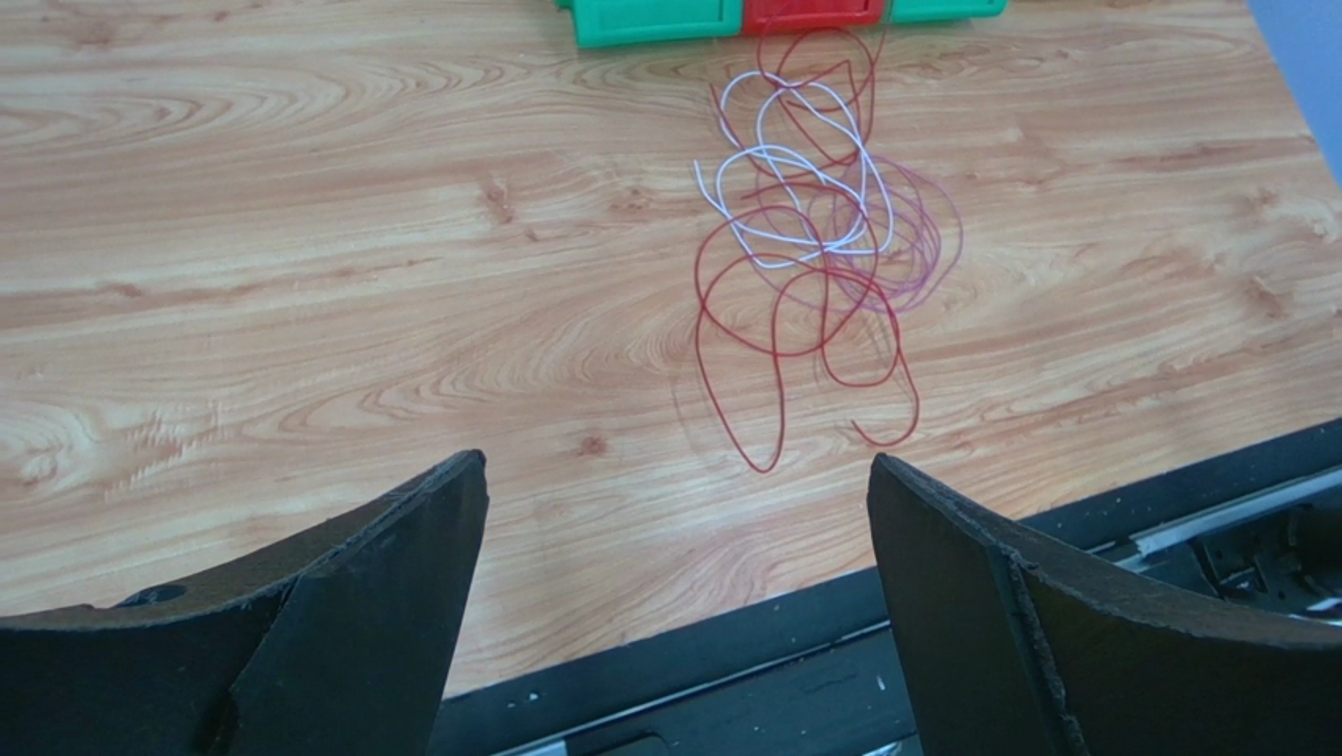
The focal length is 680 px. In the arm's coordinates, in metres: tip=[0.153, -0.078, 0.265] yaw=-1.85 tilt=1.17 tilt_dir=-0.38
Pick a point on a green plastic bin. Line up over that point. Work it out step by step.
Green plastic bin: at (621, 30)
Where the gripper would land: (573, 536)
Error right in the image ≈ 0.011 m
Error up in the image ≈ 0.333 m
Image right, in the arm's axes = (cos(yaw), sin(yaw)) = (cos(-1.85), sin(-1.85)) = (-0.276, -0.961)
Image up, in the arm's axes = (-sin(yaw), cos(yaw)) = (0.961, -0.276)
Move = error right * image right + error up * image up = 0.011 * (-0.276, -0.961) + 0.333 * (0.961, -0.276) = (0.317, -0.102) m
Target = tip + move = (0.153, -0.078) + (0.317, -0.102) = (0.470, -0.180) m
Length of the move = sqrt(0.317^2 + (-0.102)^2) = 0.333 m
Already lined up (within 0.02 m)? 0.333 >= 0.02, so no
